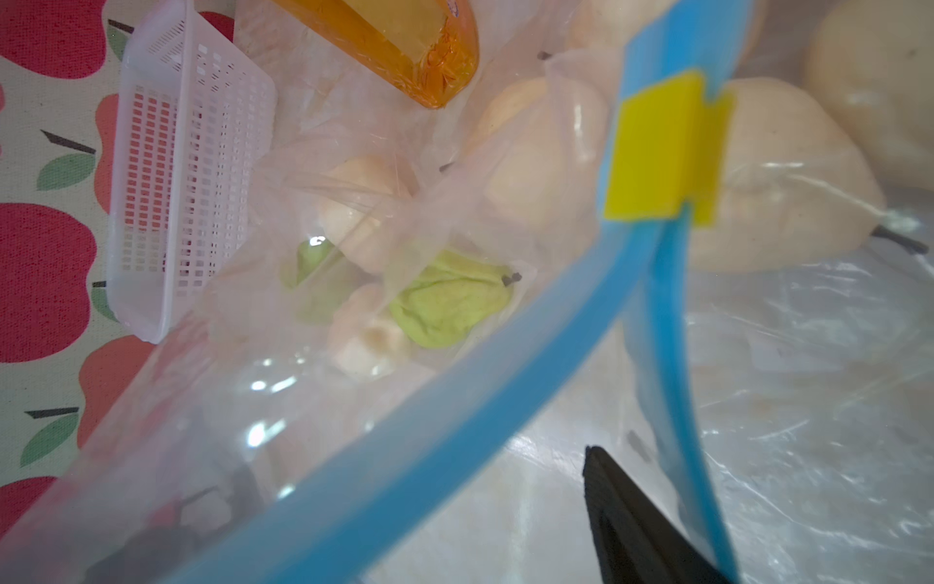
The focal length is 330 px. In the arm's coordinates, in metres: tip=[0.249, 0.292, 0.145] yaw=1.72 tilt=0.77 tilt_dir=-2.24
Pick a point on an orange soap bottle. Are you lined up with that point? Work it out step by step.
Orange soap bottle: at (413, 39)
Spot straight below the gripper: (587, 383)
Error right in the image ≈ -0.093 m
Error up in the image ≈ 0.209 m
Image right, in the arm's axes = (cos(yaw), sin(yaw)) = (cos(1.72), sin(1.72)) = (-0.149, 0.989)
Image up, in the arm's axes = (-sin(yaw), cos(yaw)) = (-0.989, -0.149)
Move = error right × image right + error up × image up = -0.093 × (-0.149, 0.989) + 0.209 × (-0.989, -0.149) = (-0.193, -0.123) m
Target = tip + move = (0.249, 0.292) + (-0.193, -0.123) = (0.056, 0.169) m
Length of the move = √((-0.193)² + (-0.123)²) = 0.229 m
Lined up (within 0.02 m)? 0.229 ≥ 0.02, so no
